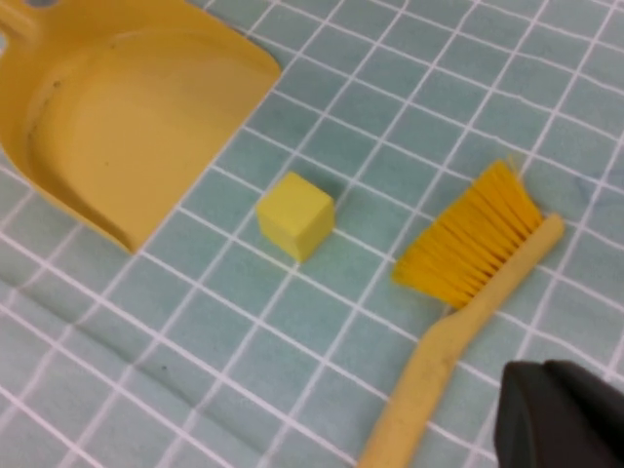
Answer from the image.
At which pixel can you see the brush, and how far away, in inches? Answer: (468, 253), 14 inches
